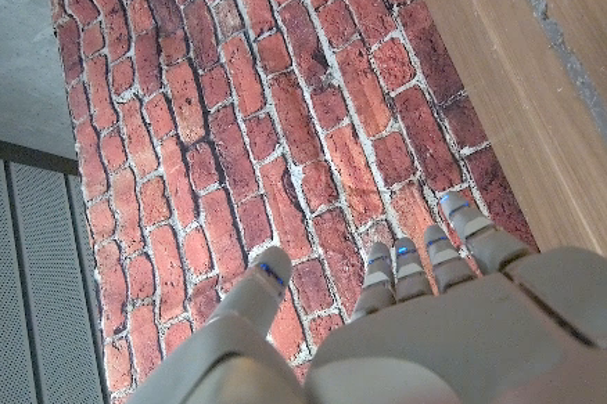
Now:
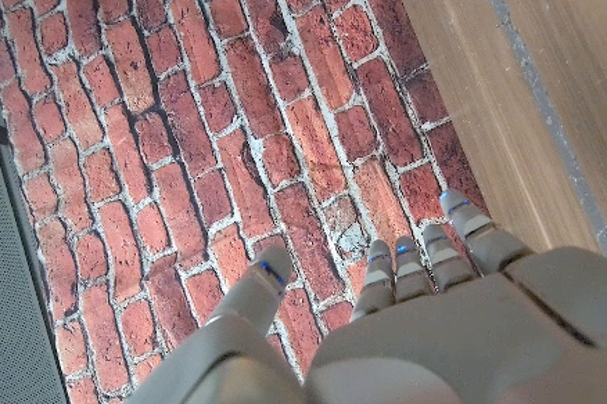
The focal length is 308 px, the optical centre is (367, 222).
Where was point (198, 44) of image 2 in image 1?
[246, 80]
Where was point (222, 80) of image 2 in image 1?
[266, 112]
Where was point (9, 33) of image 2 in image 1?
[86, 78]
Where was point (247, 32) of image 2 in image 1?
[290, 67]
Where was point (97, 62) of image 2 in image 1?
[157, 99]
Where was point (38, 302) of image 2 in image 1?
[88, 320]
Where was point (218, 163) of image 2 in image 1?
[260, 189]
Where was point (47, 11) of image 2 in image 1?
[119, 57]
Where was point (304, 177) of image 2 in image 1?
[341, 202]
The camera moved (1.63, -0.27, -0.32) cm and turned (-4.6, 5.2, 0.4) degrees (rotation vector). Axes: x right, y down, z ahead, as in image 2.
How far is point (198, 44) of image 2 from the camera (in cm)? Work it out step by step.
Match in image 1: (246, 80)
Lens distortion: small, but non-square pixels can throw off triangulation
Depth: about 58.5 cm
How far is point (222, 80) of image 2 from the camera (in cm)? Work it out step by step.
Match in image 1: (266, 112)
Lens distortion: small, but non-square pixels can throw off triangulation
Depth: about 57.1 cm
